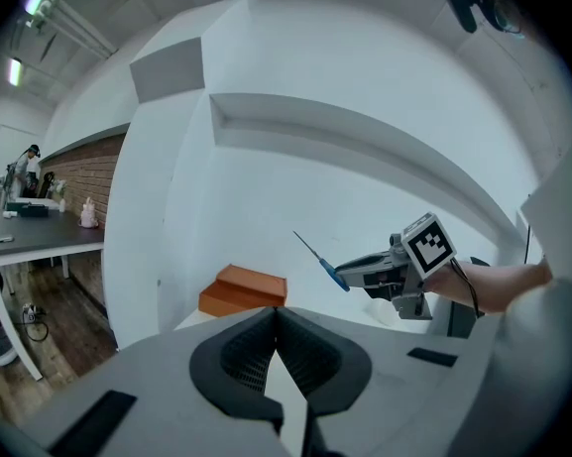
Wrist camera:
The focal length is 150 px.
Q: Tell me the distance between the point at column 171, row 193 and the box near column 245, row 288.
A: Around 0.426m, point to point.
Q: So how far away from us is the point at column 238, row 213 in this picture?
A: Approximately 0.613m.
Q: Of the point at column 171, row 193 and the point at column 381, row 237, which one is farther from the camera?
A: It would be the point at column 381, row 237.
